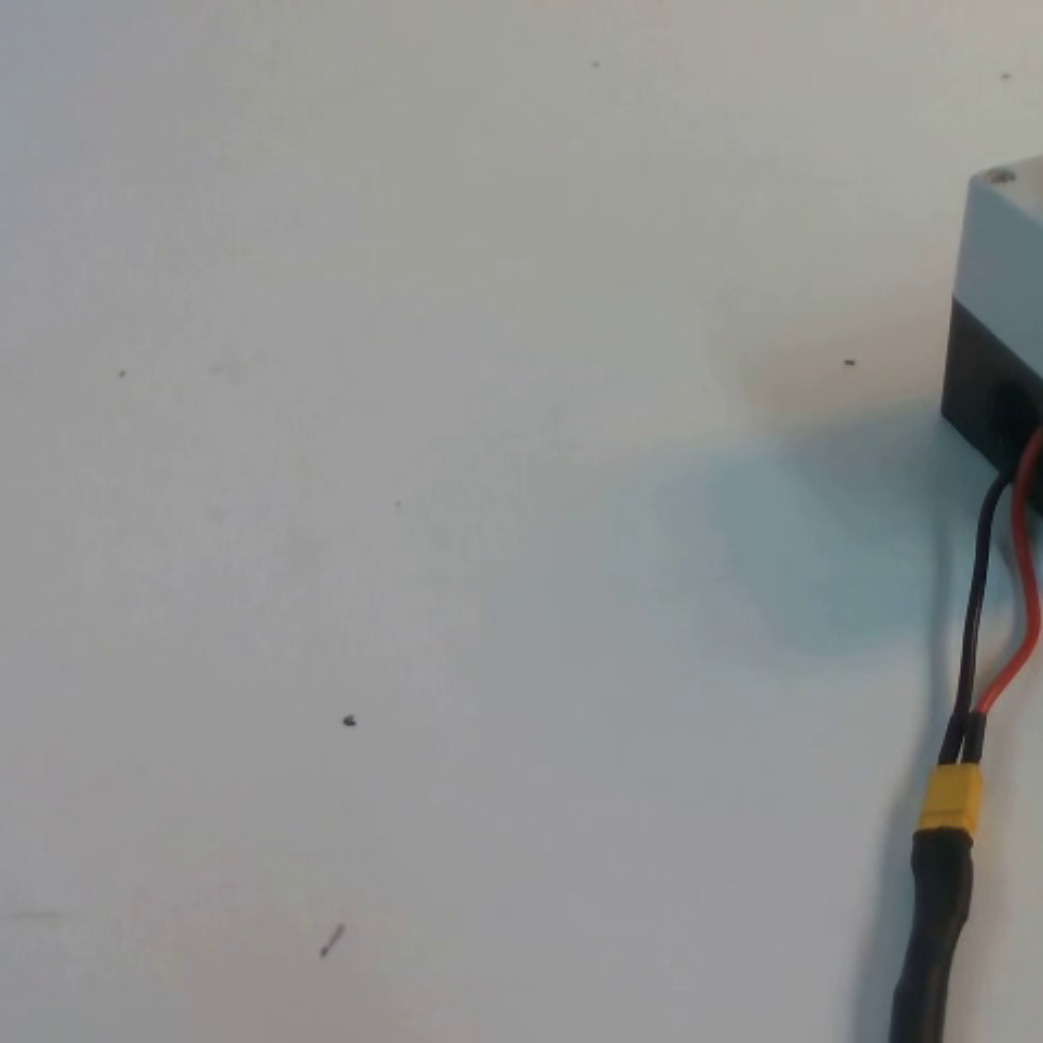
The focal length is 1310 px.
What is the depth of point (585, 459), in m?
0.348
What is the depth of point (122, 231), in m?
0.454
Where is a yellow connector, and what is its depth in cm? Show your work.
Pixel: (952, 805)
Opposite edges: (927, 793), (980, 802)
Span in pixels = √((980 − 927)² + (802 − 793)²) = 54 px
True span ≈ 1.0 cm
Depth = focal length × true span ÷ span in pixels = 1310 × 1.0 ÷ 54 = 24.3 cm
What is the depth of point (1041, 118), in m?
0.477
